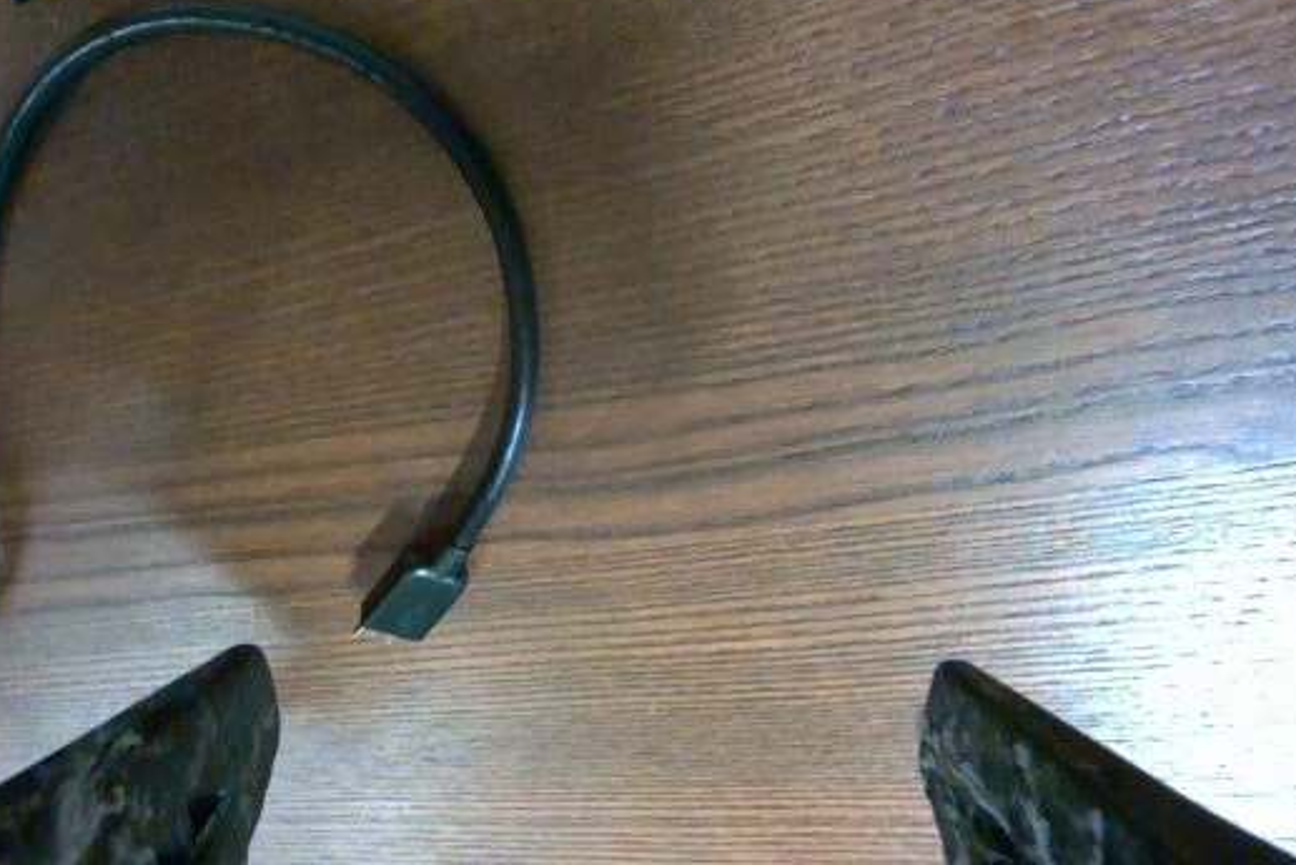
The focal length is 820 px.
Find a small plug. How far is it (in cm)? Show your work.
Pixel: (414, 597)
Edge pixels: (389, 573), (439, 618)
Apparent size = √((439 − 389)² + (618 − 573)²) = 67 px
Actual size ≈ 1.5 cm
Depth = focal length × actual size / apparent size = 820 × 1.5 / 67 = 18.4 cm
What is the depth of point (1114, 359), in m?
0.134
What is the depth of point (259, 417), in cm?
18.2
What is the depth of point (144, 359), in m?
0.186
